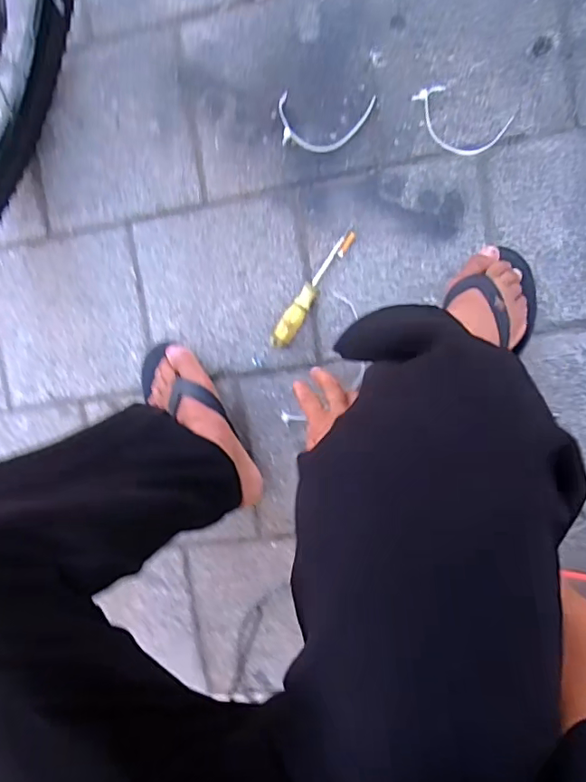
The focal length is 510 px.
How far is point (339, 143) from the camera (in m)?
0.706
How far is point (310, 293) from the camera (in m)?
0.717
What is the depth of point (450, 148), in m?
0.674
